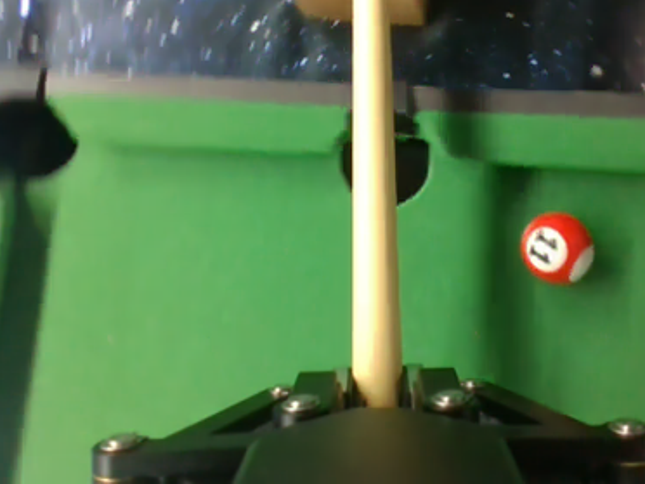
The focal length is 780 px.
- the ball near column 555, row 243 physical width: 25 millimetres.
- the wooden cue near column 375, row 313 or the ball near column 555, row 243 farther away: The ball.
